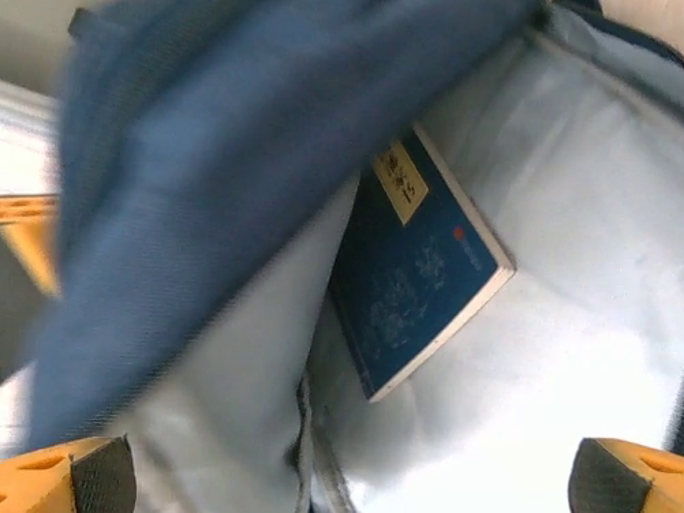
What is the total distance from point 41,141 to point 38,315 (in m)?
0.745

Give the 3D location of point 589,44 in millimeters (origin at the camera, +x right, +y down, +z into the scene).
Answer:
(113, -97, 242)

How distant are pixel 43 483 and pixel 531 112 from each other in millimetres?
254

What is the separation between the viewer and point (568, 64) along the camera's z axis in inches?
9.88

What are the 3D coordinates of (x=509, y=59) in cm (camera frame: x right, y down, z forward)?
(8.8, -10.3, 27.9)

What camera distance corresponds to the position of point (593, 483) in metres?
0.084

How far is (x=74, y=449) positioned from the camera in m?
0.084

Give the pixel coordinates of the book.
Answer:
(411, 266)

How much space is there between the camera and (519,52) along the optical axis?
275 millimetres

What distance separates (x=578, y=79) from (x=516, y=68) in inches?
1.50

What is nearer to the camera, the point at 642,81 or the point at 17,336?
the point at 17,336

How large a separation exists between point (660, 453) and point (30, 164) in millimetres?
869

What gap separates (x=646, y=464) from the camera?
7.8 cm

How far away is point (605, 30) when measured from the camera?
9.18 inches

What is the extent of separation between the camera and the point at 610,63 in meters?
0.232

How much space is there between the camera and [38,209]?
0.176 meters
